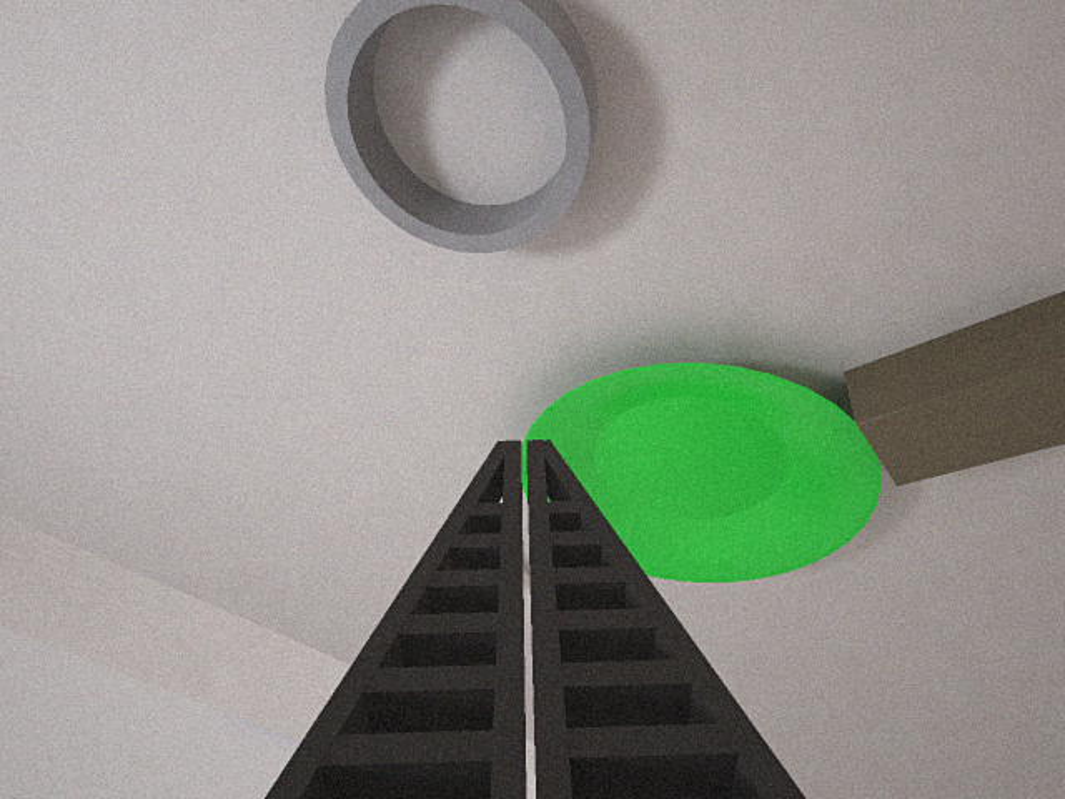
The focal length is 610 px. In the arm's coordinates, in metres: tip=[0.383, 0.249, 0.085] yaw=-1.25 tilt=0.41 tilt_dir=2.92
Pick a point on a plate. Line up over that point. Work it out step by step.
Plate: at (714, 468)
Where the gripper would land: (610, 126)
Offset right in the picture ~ 0.072 m
Offset up in the picture ~ -0.174 m
Picture right, in the arm's axes = (cos(yaw), sin(yaw)) = (cos(-1.25), sin(-1.25)) = (0.315, -0.949)
Picture up, in the arm's axes = (-sin(yaw), cos(yaw)) = (0.949, 0.315)
Move = offset right * picture right + offset up * picture up = 0.072 * (0.315, -0.949) + (-0.174) * (0.949, 0.315) = (-0.142, -0.123) m
New position = tip + move = (0.383, 0.249) + (-0.142, -0.123) = (0.241, 0.126) m
Length of the move = sqrt((-0.142)**2 + (-0.123)**2) = 0.188 m
Lined up to begin with (within 0.02 m)? 0.188 >= 0.02, so no
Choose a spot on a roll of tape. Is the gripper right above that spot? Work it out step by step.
Roll of tape: at (411, 190)
Where the gripper would land: (610, 126)
Offset right in the picture ~ -0.075 m
Offset up in the picture ~ -0.026 m
Picture right, in the arm's axes = (cos(yaw), sin(yaw)) = (cos(-1.25), sin(-1.25)) = (0.315, -0.949)
Picture up, in the arm's axes = (-sin(yaw), cos(yaw)) = (0.949, 0.315)
Move = offset right * picture right + offset up * picture up = -0.075 * (0.315, -0.949) + (-0.026) * (0.949, 0.315) = (-0.048, 0.063) m
New position = tip + move = (0.383, 0.249) + (-0.048, 0.063) = (0.335, 0.312) m
Length of the move = sqrt((-0.048)**2 + 0.063**2) = 0.079 m
Lined up (within 0.02 m)? 0.079 >= 0.02, so no
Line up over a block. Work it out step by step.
Block: at (967, 395)
Where the gripper would land: (610, 126)
Offset right in the picture ~ 0.145 m
Offset up in the picture ~ -0.078 m
Picture right, in the arm's axes = (cos(yaw), sin(yaw)) = (cos(-1.25), sin(-1.25)) = (0.315, -0.949)
Picture up, in the arm's axes = (-sin(yaw), cos(yaw)) = (0.949, 0.315)
Move = offset right * picture right + offset up * picture up = 0.145 * (0.315, -0.949) + (-0.078) * (0.949, 0.315) = (-0.028, -0.162) m
New position = tip + move = (0.383, 0.249) + (-0.028, -0.162) = (0.355, 0.087) m
Length of the move = sqrt((-0.028)**2 + (-0.162)**2) = 0.164 m
Lined up to begin with (within 0.02 m)? 0.164 >= 0.02, so no
